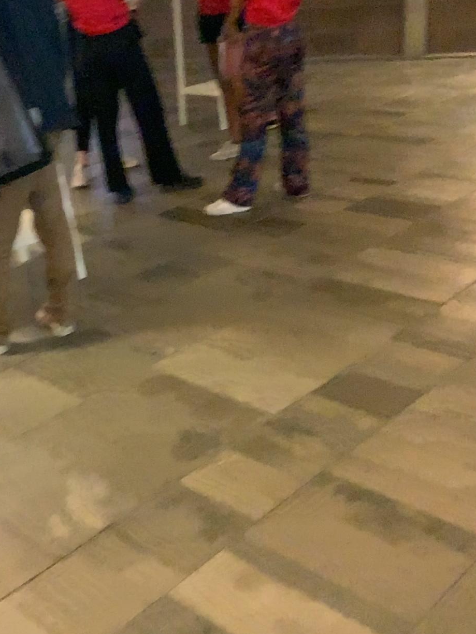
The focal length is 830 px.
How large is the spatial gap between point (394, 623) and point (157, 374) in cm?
139

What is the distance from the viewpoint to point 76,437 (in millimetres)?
2619

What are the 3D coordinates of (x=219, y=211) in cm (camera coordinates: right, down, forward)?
(-10, -57, 449)

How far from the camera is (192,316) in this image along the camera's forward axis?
3.40 meters

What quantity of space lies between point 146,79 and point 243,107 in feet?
2.29

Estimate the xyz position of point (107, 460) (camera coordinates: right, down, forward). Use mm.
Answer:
(-396, 436, 2486)

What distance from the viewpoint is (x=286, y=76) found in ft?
14.7

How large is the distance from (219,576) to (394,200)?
2.93 metres

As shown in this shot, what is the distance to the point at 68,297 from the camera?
3516 mm

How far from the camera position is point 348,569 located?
1.99 meters

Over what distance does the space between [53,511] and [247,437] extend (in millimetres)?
633

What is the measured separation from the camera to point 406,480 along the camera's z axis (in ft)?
7.54

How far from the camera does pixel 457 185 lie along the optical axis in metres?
4.61

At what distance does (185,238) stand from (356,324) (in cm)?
135

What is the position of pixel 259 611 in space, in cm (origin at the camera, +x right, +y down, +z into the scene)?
(5, 67, 188)

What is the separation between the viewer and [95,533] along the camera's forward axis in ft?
7.14

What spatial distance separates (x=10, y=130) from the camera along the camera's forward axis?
278cm
